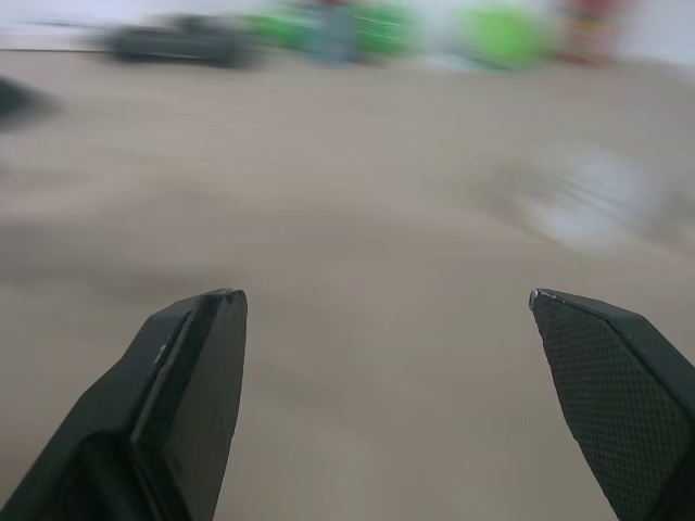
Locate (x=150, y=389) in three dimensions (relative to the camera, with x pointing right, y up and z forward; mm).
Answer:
(-28, -18, 59)

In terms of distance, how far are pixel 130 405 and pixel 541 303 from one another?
85 millimetres

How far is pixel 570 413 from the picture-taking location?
86 millimetres

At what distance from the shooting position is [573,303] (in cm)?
8.5

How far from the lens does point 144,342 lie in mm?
68

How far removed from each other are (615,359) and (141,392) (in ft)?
0.242

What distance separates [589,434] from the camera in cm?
7.9

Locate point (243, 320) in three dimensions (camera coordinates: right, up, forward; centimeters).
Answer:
(-2.4, -1.4, 9.8)

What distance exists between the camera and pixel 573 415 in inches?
3.32

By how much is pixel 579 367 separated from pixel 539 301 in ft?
0.069

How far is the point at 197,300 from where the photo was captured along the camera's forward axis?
0.262 ft

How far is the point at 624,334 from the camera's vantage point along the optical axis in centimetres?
7.0

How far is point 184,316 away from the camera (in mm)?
73

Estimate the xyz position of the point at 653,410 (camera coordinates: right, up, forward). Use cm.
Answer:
(4.5, -2.2, 6.2)

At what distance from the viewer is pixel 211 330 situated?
7.4 cm
